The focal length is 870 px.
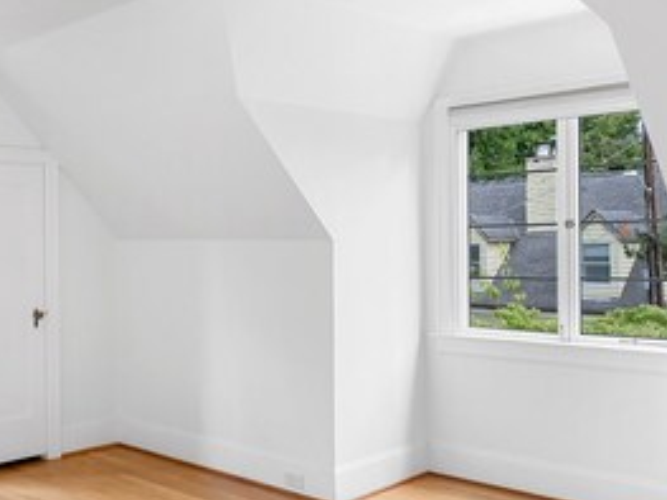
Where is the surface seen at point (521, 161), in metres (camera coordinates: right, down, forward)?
(1.00, -0.50, 5.20)

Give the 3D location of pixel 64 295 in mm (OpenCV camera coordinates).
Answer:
(-1793, 308, 5567)

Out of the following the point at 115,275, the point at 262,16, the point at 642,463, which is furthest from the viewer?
the point at 115,275

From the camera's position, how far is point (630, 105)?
15.6 feet

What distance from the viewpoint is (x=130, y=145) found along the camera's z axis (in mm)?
4895

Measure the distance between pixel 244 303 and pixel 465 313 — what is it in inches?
51.6

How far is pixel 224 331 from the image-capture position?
5282 mm

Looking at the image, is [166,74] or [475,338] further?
[475,338]

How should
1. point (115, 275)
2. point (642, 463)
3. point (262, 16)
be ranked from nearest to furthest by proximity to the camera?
point (262, 16) < point (642, 463) < point (115, 275)

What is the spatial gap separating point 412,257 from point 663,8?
2.50 meters

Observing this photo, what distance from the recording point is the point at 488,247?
537 cm

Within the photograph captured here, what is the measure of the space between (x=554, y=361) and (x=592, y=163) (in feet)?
3.51

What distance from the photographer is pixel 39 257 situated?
17.6 feet

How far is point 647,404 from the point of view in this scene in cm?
474

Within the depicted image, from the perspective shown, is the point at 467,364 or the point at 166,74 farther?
the point at 467,364

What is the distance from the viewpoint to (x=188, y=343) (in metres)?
5.47

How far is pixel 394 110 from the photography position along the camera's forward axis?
202 inches

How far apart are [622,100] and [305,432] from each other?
2.37 meters

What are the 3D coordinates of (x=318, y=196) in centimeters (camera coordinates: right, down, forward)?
(-10, -28, 467)

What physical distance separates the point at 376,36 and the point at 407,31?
0.82 ft

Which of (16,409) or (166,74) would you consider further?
(16,409)

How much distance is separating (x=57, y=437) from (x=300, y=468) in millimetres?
1696

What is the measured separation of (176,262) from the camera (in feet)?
18.2
